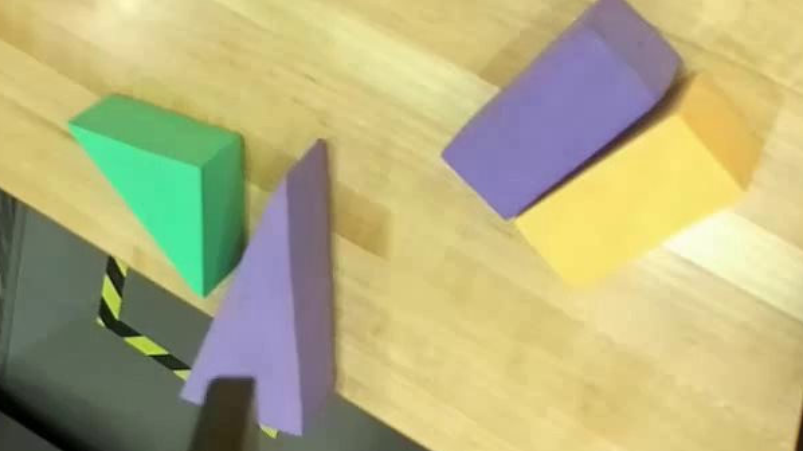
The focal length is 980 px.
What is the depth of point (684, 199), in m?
0.331
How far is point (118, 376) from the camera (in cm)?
228.7
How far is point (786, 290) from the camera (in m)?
0.374
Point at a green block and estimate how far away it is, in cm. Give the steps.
Location: (165, 157)
Edge pixels: (133, 211), (234, 133)
Size in the image = sqrt((234 - 133)^2 + (211 - 133)^2) = 128 px
Actual size: about 5.9 cm
Depth = focal length * actual size / size in the image = 980 * 5.9 / 128 = 45.2 cm
